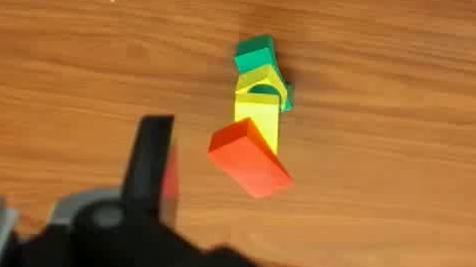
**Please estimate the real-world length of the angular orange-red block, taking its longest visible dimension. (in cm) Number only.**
5.6

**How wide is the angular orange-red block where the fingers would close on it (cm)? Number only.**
3.3

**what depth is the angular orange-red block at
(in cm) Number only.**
47.4

